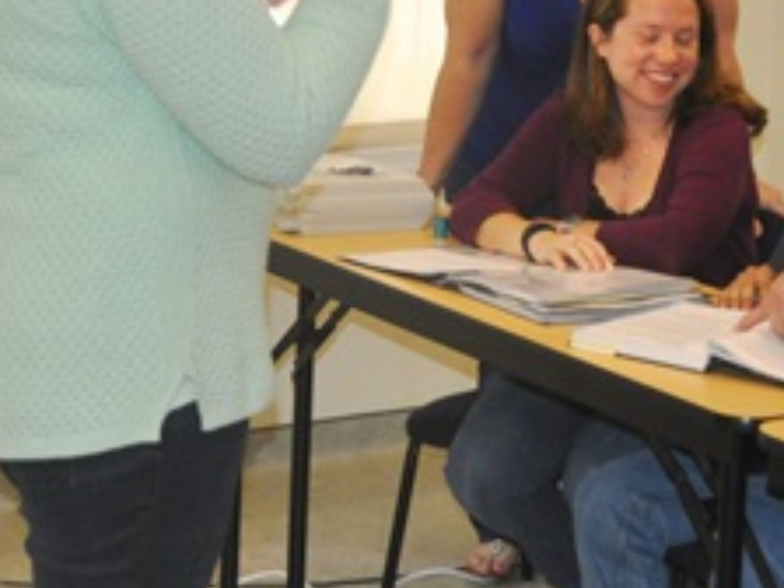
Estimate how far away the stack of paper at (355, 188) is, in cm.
343.2
